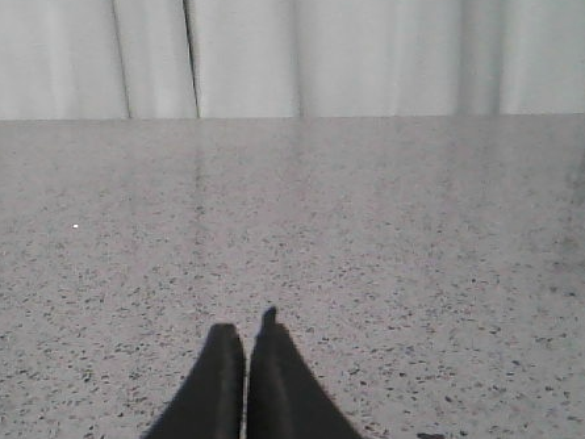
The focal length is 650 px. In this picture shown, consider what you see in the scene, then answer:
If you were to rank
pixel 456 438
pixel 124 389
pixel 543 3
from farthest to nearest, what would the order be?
pixel 543 3, pixel 124 389, pixel 456 438

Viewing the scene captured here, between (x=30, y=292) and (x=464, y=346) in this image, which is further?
(x=30, y=292)

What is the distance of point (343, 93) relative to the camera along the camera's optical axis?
2.222 feet

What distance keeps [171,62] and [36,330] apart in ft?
1.300

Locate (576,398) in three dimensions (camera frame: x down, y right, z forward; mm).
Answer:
(68, 108, 262)

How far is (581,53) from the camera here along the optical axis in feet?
2.128

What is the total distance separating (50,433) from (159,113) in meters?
0.467

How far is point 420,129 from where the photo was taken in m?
0.613

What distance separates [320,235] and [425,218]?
7.2cm

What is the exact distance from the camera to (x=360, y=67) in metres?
0.662

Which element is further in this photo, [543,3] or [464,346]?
[543,3]

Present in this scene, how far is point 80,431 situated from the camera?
242mm

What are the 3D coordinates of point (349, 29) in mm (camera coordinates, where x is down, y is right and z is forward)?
(-192, 57, 651)

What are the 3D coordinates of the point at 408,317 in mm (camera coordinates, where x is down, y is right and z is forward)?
(46, 54, 314)

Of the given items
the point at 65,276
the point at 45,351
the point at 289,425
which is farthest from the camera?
the point at 65,276

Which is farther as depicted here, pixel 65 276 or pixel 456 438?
pixel 65 276

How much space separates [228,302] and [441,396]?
0.369 feet

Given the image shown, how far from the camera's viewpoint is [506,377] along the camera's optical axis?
0.273 m

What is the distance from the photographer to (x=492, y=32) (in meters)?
0.651

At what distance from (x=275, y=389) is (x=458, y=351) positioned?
0.214 metres

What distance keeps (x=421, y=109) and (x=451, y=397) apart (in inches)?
17.54

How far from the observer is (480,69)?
668 mm

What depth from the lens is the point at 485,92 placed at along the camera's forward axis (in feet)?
2.213
